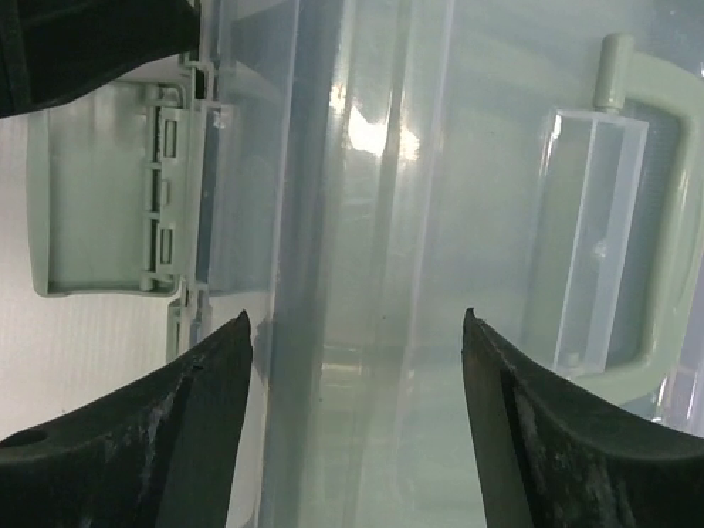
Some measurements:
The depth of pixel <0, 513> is 5.3 cm.
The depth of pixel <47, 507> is 5.9 cm.
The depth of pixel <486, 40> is 21.2 cm.
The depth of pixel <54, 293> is 22.8 cm.
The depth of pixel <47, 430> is 8.2 cm.
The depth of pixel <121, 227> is 23.2 cm.
